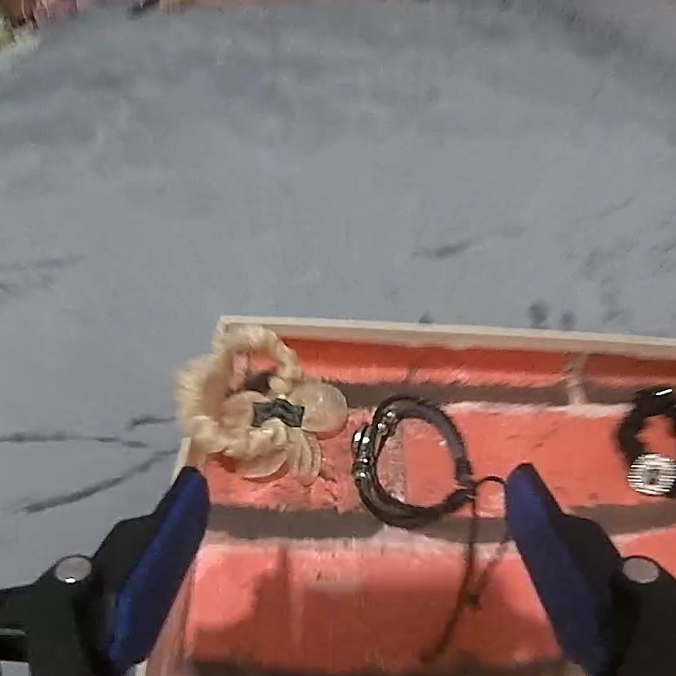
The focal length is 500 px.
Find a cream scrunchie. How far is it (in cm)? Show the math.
Position in the image: (216, 413)
Opposite edges: (195, 359), (319, 470)
Apparent size = √((319 - 195)² + (470 - 359)²) = 166 px
Real size ≈ 8.2 cm
Distance = focal length · real size / apparent size = 500 · 8.2 / 166 = 24.7 cm
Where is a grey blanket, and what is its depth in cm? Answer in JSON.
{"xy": [565, 140], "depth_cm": 50.6}
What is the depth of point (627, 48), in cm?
72.2
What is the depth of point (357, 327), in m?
0.27
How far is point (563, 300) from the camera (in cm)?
33.0
